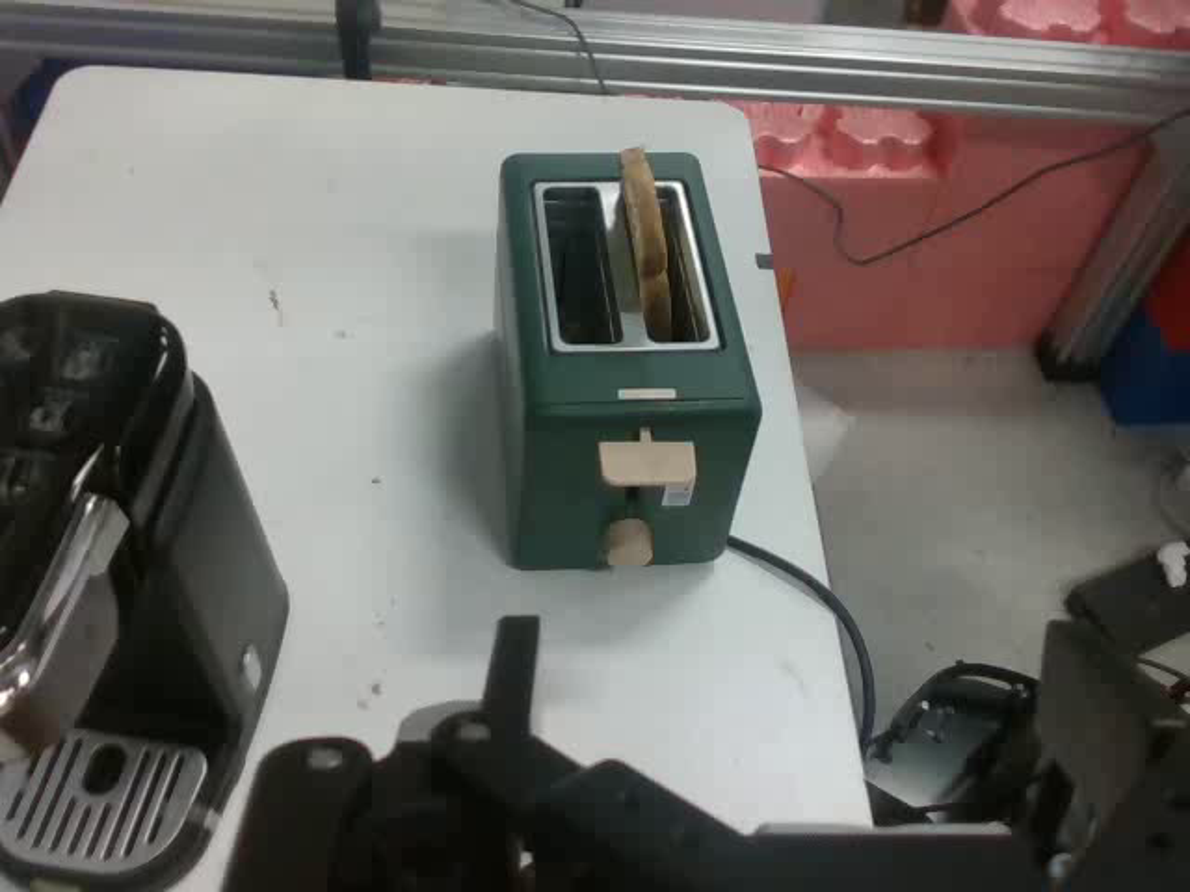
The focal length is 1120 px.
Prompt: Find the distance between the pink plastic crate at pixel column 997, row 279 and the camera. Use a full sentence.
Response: The scene depth at the pink plastic crate at pixel column 997, row 279 is 1616 millimetres.

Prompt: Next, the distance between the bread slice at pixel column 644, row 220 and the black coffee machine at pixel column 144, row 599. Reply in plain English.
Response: Straight-line distance, the bread slice at pixel column 644, row 220 to the black coffee machine at pixel column 144, row 599: 319 millimetres.

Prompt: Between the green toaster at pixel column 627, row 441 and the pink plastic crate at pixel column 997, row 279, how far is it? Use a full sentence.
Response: The green toaster at pixel column 627, row 441 lies at a distance from the pink plastic crate at pixel column 997, row 279 of about 1187 millimetres.

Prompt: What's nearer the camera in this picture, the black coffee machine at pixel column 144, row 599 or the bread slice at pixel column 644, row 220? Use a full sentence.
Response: The nearer to the camera, of the black coffee machine at pixel column 144, row 599 and the bread slice at pixel column 644, row 220, is the black coffee machine.

